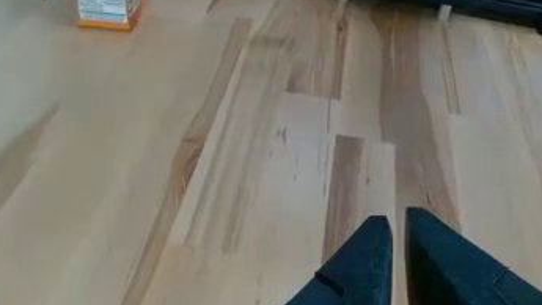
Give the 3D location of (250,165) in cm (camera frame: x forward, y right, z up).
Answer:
(34.7, -1.2, -0.9)

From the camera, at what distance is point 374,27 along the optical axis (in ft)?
1.60

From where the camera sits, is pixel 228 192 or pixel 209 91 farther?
pixel 209 91

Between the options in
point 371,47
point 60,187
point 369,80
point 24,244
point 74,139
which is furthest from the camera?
point 371,47

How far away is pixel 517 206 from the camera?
1.094 feet

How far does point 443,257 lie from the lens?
0.08 meters

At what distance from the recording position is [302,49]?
44.9cm

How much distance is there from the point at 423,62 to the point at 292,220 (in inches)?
8.77

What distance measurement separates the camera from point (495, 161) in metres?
0.36

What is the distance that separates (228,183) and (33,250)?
11.2 cm

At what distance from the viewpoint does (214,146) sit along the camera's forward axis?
0.36 m

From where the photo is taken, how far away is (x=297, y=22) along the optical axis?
48.1cm

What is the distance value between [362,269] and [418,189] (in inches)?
11.07

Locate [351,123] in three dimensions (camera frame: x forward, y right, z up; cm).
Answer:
(38.5, 6.2, 2.2)

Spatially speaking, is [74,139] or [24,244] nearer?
[24,244]

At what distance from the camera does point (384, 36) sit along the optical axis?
18.69 inches

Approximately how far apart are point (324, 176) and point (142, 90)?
15.4 cm

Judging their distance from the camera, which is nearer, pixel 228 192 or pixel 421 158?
pixel 228 192

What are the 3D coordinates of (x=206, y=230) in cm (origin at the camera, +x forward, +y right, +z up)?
(31.0, -3.6, -4.5)

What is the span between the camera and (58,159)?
13.50 inches

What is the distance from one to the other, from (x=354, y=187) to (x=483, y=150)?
11.4 centimetres

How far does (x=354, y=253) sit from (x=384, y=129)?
1.024 ft

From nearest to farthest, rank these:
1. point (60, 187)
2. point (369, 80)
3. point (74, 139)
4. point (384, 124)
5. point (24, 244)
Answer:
point (24, 244), point (60, 187), point (74, 139), point (384, 124), point (369, 80)
